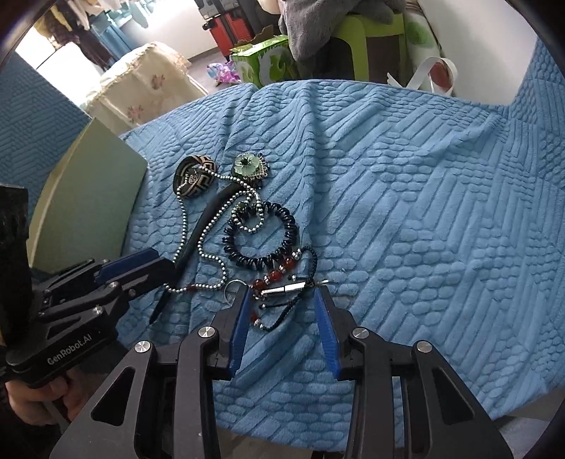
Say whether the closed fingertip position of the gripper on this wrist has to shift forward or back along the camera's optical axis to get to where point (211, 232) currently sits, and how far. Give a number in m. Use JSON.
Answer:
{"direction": "forward", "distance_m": 0.040}

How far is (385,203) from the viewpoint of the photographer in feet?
0.472

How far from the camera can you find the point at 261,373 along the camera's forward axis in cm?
12.2

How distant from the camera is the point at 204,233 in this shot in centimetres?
16.9

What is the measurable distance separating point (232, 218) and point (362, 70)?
51.5cm

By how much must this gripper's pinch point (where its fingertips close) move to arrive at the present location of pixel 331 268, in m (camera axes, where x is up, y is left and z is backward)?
(0.015, -0.032, -0.009)

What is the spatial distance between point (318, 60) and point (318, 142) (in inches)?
20.29

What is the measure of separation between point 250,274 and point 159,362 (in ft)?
0.308

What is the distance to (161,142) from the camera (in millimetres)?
262

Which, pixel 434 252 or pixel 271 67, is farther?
pixel 271 67

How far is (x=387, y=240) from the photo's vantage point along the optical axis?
13.5 cm

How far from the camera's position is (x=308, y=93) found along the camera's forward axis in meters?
0.196

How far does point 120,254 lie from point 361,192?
0.257 m

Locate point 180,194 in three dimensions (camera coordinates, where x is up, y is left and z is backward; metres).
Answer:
(0.038, 0.091, -0.180)

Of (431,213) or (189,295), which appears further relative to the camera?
(189,295)

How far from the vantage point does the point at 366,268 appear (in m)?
0.133

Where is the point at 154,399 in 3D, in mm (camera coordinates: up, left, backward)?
(-55, 43, -48)

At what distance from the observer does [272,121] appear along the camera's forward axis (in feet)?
0.650

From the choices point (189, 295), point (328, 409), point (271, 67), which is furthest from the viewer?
point (271, 67)

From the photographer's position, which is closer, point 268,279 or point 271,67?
point 268,279

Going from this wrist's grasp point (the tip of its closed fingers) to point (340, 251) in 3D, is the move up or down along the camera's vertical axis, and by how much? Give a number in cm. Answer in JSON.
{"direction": "up", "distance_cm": 2.6}

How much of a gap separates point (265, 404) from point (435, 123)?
0.952ft

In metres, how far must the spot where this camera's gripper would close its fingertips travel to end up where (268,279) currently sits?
0.017

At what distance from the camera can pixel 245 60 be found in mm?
476

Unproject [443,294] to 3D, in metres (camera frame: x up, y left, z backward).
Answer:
(-0.040, -0.110, -0.112)

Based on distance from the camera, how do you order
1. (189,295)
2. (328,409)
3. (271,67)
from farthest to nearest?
1. (271,67)
2. (189,295)
3. (328,409)
